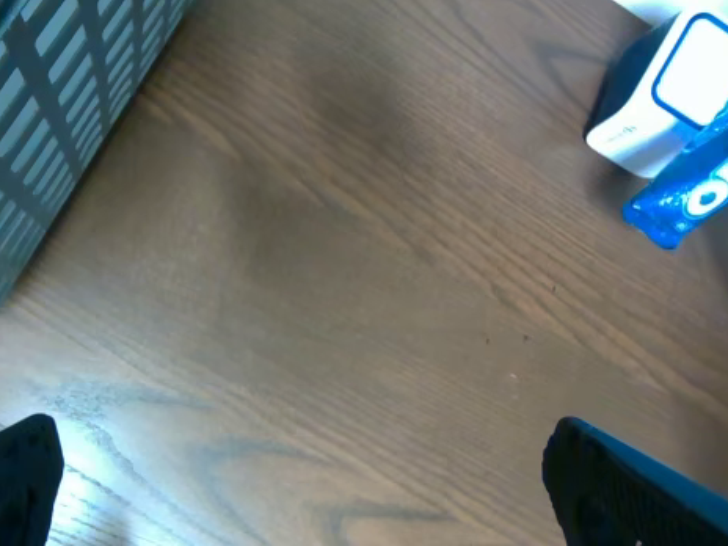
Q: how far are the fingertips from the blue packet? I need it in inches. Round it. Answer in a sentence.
I estimate 17 inches.
